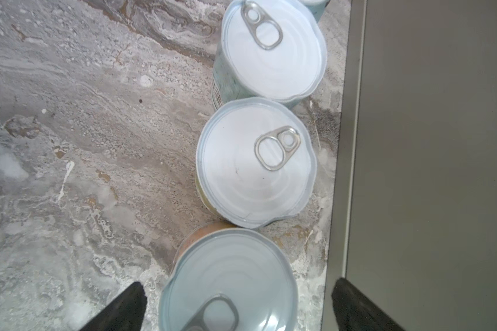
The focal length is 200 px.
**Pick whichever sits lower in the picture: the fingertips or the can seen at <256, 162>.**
The fingertips

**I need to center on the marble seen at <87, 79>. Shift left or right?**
Left

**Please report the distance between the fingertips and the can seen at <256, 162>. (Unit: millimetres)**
66 millimetres

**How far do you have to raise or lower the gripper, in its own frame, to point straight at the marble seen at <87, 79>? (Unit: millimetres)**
Up by 85 millimetres

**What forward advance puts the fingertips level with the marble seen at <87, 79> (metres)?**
0.114 metres

